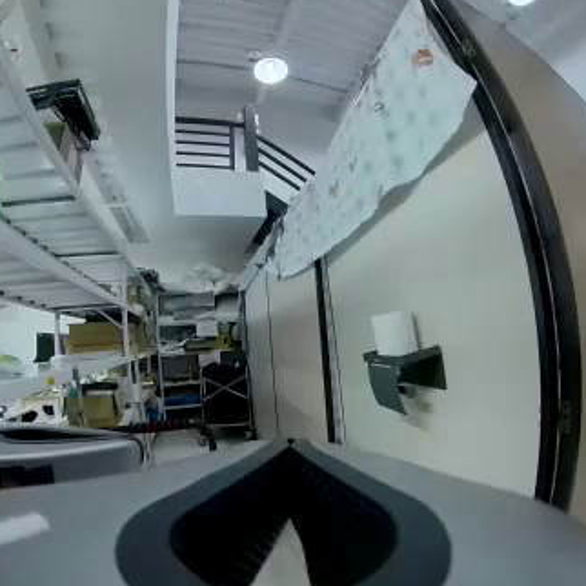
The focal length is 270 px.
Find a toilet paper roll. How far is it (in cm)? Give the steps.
Pixel: (394, 332)
Edges: (373, 337), (416, 330)
Size in the image = √((416 − 373)² + (337 − 330)²) = 44 px
True size ≈ 9.8 cm
Distance = focal length × true size / size in the image = 270 × 9.8 / 44 = 60.1 cm
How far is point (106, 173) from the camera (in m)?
2.393
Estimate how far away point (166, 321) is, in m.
3.479
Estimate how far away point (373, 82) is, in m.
0.638
